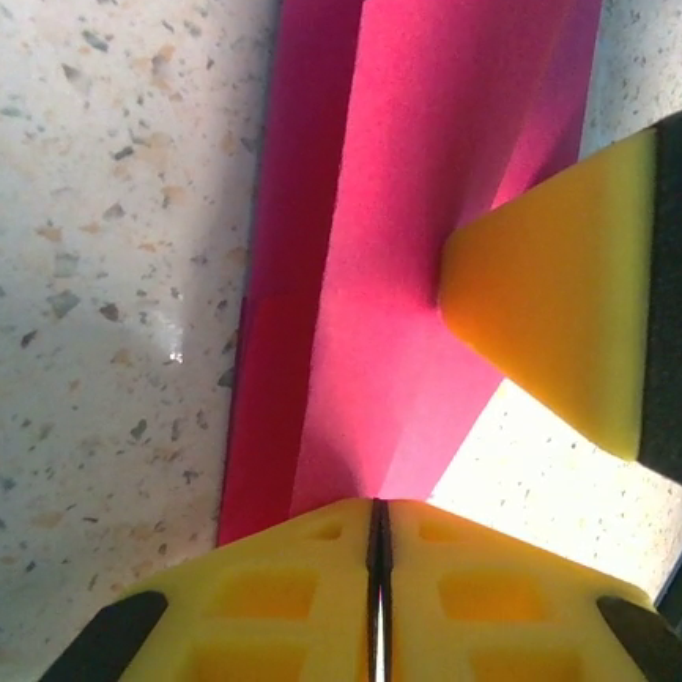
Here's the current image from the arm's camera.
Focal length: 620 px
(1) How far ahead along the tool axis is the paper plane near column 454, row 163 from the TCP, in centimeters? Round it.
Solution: Approximately 3 centimeters.
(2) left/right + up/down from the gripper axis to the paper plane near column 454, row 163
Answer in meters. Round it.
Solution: You'd move 0.01 meters right and 0.05 meters up.
